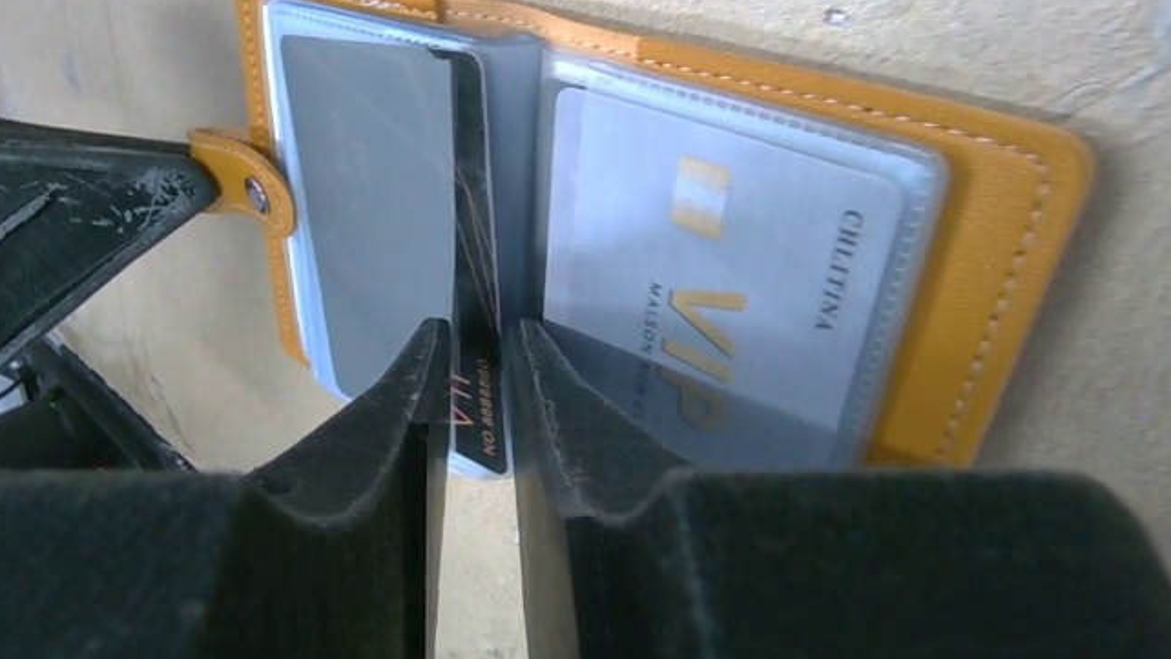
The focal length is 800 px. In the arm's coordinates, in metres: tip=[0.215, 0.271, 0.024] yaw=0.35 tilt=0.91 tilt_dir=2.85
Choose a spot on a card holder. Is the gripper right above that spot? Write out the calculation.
Card holder: at (1016, 165)
Going straight down, the gripper lands at: (478, 333)
Error right in the image ≈ 0.076 m
Error up in the image ≈ 0.048 m
Image right, in the arm's axes = (cos(yaw), sin(yaw)) = (cos(0.35), sin(0.35)) = (0.939, 0.343)
Image up, in the arm's axes = (-sin(yaw), cos(yaw)) = (-0.343, 0.939)
Move = error right × image right + error up × image up = 0.076 × (0.939, 0.343) + 0.048 × (-0.343, 0.939) = (0.055, 0.071) m
Goal = tip + move = (0.215, 0.271) + (0.055, 0.071) = (0.270, 0.342) m
Length of the move = √(0.055² + 0.071²) = 0.090 m
Lined up (within 0.02 m)? 0.090 ≥ 0.02, so no
